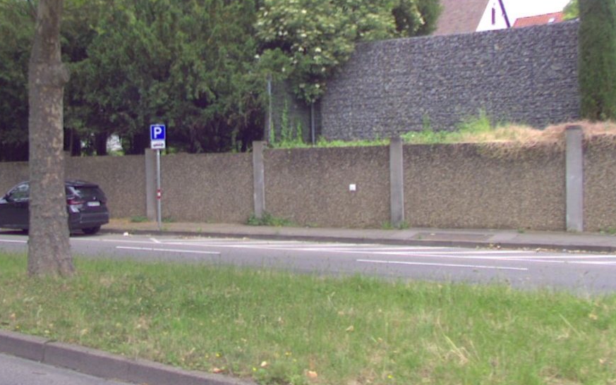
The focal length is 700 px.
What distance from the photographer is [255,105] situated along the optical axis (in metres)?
20.5

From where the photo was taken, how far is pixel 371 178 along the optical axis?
61.9 ft

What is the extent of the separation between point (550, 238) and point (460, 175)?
2723 mm

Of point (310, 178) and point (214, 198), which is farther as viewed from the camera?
point (214, 198)

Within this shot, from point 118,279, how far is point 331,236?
31.5ft

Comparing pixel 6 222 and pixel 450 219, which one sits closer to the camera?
pixel 450 219

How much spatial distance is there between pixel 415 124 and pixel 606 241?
709cm

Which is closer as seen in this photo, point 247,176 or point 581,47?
point 581,47

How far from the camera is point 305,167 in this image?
773 inches

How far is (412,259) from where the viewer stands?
44.7 ft

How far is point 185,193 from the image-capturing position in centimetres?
2142

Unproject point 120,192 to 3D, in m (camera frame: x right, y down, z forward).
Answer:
(-6.16, 0.01, 22.54)

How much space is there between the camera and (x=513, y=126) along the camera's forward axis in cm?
2033

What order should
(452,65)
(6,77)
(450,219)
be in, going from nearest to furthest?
(450,219)
(452,65)
(6,77)

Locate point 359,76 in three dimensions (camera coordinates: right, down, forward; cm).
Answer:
(149, -343, 2190)

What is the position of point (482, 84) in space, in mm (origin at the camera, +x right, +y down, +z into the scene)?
(4727, -2928, 20589)

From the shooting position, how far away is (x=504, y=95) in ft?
67.0

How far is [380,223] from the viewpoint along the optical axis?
18817 millimetres

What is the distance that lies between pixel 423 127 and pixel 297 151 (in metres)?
3.36

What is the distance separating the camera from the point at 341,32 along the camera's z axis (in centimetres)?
2201

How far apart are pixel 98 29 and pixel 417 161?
32.1ft

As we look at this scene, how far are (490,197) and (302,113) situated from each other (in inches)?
275

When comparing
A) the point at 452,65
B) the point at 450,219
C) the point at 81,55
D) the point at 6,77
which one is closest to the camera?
the point at 450,219
